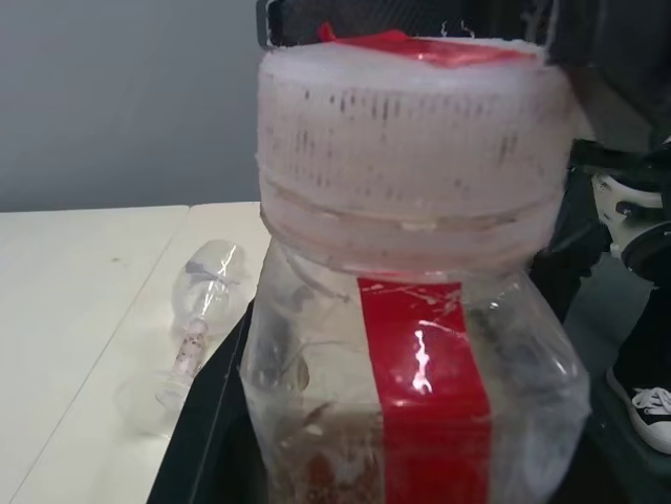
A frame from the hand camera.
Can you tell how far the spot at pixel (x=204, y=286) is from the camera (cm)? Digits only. 35.0
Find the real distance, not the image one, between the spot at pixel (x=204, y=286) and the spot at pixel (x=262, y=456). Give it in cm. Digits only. 30.4
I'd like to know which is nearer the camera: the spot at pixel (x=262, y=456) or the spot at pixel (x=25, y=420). spot at pixel (x=262, y=456)
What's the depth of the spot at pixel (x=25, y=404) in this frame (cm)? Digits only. 31.6
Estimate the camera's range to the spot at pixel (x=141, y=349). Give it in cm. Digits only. 36.3
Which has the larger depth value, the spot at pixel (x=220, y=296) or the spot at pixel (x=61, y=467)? spot at pixel (x=220, y=296)
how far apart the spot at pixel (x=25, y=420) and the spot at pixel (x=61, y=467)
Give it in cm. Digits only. 6.0
